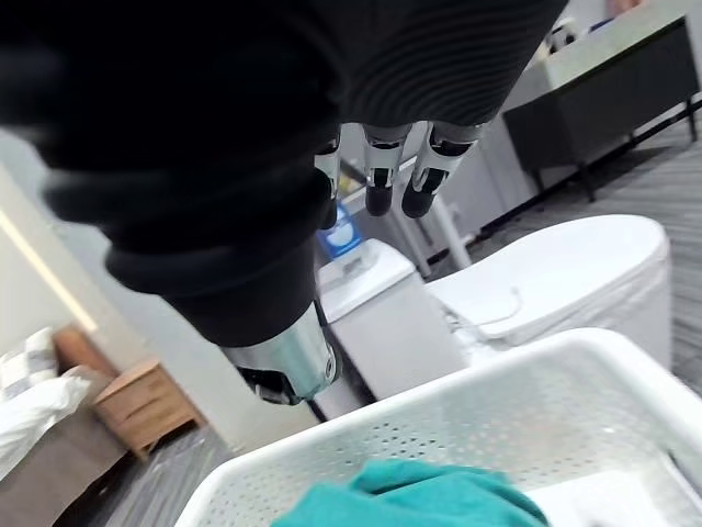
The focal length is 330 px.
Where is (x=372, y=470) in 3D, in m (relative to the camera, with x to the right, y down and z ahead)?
(0.024, 0.159, 0.274)

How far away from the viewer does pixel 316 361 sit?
11.3cm

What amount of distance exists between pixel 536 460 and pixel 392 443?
13.0 cm

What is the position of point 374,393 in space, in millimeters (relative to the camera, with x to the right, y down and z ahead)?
(70, 256, 731)

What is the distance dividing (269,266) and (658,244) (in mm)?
808

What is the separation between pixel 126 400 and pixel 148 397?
0.339 feet

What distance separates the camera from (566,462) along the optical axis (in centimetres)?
29.2

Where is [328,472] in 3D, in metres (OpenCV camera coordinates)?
(-0.014, 0.194, 0.330)

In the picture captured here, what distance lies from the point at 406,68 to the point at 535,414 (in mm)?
318

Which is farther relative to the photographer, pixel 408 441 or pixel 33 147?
pixel 408 441

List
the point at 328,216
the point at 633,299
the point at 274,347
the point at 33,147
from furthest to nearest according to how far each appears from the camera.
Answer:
the point at 633,299, the point at 328,216, the point at 274,347, the point at 33,147

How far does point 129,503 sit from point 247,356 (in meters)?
1.875

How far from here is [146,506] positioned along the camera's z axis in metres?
1.354

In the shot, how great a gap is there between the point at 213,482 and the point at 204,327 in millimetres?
333

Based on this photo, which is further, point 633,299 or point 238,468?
point 633,299

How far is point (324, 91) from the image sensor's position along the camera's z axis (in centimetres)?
5.5

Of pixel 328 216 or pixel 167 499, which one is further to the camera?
pixel 167 499

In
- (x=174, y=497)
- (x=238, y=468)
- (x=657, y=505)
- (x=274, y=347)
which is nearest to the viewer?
(x=274, y=347)

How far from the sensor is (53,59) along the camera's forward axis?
0.040m

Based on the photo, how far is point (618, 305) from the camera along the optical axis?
0.623 metres

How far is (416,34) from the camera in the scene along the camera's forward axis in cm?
6.0

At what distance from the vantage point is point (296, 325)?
0.097 m

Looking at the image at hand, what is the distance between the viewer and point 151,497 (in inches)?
54.57
